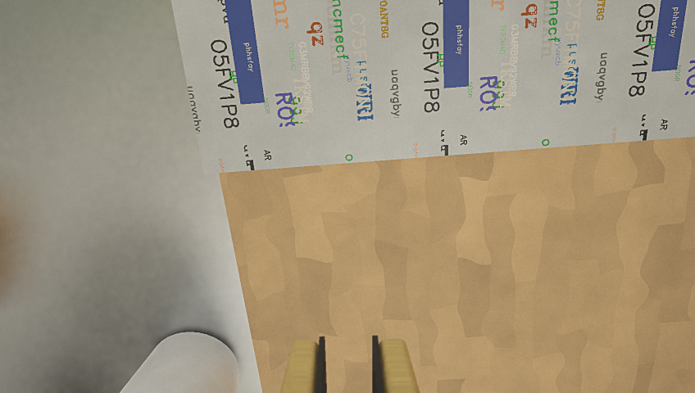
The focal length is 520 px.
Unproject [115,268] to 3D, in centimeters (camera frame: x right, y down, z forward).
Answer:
(-15.4, 4.8, 34.6)

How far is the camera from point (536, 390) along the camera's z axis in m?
0.381

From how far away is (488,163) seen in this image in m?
0.317

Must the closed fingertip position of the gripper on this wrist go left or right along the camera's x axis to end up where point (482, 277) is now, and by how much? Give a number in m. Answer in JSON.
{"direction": "right", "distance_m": 0.089}

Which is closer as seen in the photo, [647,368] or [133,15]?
[133,15]

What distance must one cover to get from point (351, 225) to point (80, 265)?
182 mm

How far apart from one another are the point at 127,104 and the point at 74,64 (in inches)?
1.38

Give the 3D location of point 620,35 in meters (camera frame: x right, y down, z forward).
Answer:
(0.152, -0.090, 0.290)

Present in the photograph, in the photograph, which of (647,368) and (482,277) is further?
(647,368)

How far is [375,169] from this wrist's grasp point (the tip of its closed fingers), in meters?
0.227

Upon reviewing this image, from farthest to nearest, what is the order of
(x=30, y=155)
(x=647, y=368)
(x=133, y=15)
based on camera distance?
(x=647, y=368), (x=30, y=155), (x=133, y=15)

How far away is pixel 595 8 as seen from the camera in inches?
11.20

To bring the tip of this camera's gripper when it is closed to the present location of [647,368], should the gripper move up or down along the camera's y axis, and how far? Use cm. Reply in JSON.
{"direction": "down", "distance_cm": 9.1}

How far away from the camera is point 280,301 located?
1.158ft

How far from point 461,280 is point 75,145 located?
0.847 ft

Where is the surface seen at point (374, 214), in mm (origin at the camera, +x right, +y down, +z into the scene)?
(17, 12, 330)

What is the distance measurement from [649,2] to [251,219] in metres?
0.260

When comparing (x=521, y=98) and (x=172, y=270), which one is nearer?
(x=521, y=98)

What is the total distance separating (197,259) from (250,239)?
0.039m

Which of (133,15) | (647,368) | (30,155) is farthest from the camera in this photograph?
(647,368)

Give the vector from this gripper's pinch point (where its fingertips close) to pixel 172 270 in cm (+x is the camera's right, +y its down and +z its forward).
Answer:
(-11.7, 1.6, 24.9)

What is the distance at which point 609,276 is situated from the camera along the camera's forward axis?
0.346 m

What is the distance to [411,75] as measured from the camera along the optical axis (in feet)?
0.976

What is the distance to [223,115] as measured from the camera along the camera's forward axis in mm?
306

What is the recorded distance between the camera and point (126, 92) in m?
0.303

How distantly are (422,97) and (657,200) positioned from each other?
164 millimetres

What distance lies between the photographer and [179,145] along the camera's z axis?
1.034 feet
